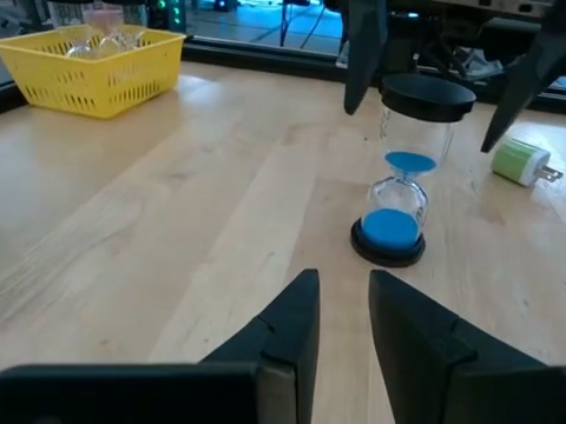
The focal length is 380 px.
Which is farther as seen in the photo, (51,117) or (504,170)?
(51,117)

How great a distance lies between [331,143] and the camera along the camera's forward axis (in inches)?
14.08

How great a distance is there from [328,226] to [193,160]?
0.130 metres

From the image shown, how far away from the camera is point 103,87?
0.349 meters

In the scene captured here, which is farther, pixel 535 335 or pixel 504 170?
pixel 504 170

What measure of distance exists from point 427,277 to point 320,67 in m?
0.395

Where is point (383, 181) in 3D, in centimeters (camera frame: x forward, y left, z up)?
(20.7, -5.6, 1.7)

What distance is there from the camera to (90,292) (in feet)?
0.630

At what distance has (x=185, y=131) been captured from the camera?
36.0 centimetres

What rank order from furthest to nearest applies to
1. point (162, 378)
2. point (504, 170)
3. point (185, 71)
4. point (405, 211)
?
point (185, 71), point (504, 170), point (405, 211), point (162, 378)

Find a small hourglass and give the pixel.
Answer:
(400, 177)

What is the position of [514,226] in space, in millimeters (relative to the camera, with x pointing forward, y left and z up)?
(259, -164, -10)

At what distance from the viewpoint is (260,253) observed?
0.728 ft

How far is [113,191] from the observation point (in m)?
0.269

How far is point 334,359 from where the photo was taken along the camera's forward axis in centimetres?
16.6

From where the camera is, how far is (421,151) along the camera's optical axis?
17.9 centimetres

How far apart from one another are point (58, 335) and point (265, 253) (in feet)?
0.348

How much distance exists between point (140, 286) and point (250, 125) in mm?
225
